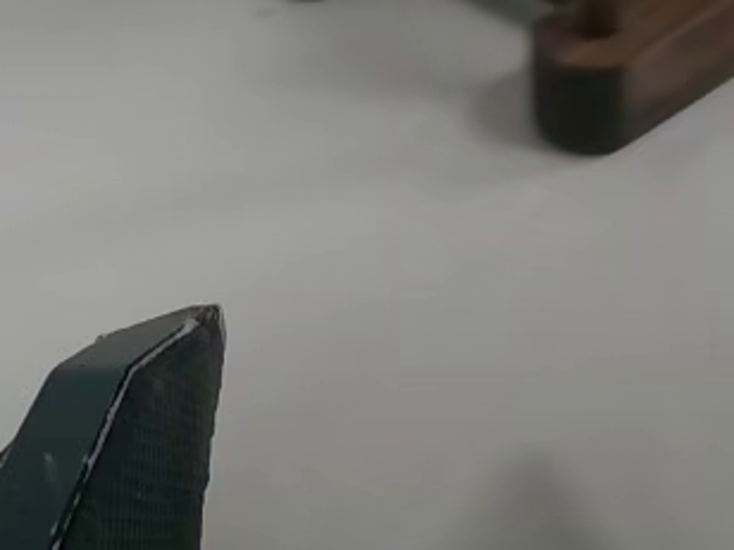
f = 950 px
In the actual world, the point at x=499, y=84 is how far from the point at x=206, y=448? Use cm. A rough figure will do. Just the number. Answer: 12
Say whether the point at x=606, y=15 sits closer to the lens than the point at x=137, y=372 does. Answer: No
What's the depth of the point at x=151, y=360 in this frame? Use cm. A rough figure will do. Just the number. Answer: 8
Give me the depth of the point at x=499, y=84. Use cm. A rough figure will do. Just the number. Answer: 20
closer one? the point at x=215, y=313 / the point at x=663, y=5 Answer: point at x=215, y=313
Find the depth of the point at x=206, y=448. Use cm. A rough figure will do. Just the number. Answer: 10
Kindly provide the distance between the point at x=137, y=372 and the point at x=606, y=15. Use cm. A rough figure will do. Just the number. Answer: 12
Please give distance of the point at x=151, y=360 from the point at x=215, y=313. Use cm. A rough figure will do. Just the number. Answer: 2
